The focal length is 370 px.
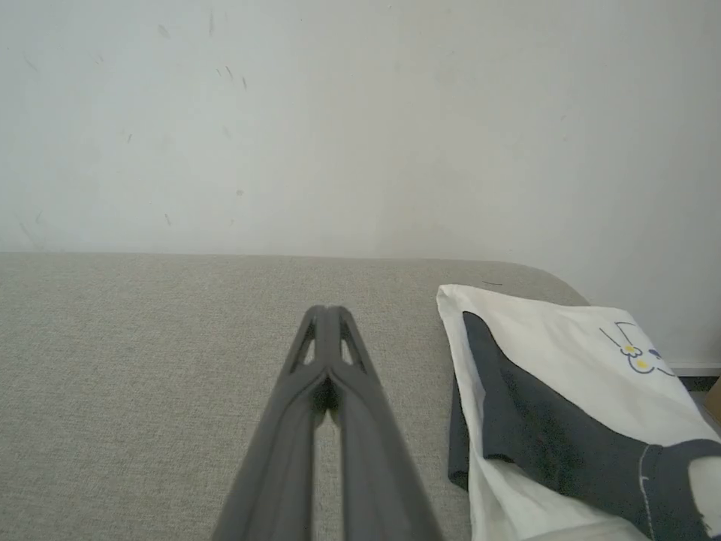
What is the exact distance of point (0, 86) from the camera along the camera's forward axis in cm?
45.4

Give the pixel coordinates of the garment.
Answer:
(565, 352)

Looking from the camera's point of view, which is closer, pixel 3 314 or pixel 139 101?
pixel 3 314

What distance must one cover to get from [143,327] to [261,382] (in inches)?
4.87

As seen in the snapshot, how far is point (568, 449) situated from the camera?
209 mm

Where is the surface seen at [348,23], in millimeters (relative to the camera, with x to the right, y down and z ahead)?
(-15, -297, 440)

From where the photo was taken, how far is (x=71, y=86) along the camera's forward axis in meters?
0.460

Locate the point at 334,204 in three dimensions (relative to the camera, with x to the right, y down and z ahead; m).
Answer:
(-0.040, -0.100, 0.557)

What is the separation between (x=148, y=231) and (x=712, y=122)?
32.95 inches

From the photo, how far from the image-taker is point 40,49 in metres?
0.434

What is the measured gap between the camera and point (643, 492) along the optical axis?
0.184 metres

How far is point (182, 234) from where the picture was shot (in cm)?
57.9

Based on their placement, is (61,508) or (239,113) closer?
(61,508)

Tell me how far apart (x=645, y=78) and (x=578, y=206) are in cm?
17.8

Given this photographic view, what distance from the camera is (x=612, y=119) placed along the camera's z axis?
0.509 meters

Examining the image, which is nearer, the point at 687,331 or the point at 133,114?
the point at 133,114

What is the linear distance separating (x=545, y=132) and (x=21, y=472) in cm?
62.6

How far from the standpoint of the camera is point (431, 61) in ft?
1.523
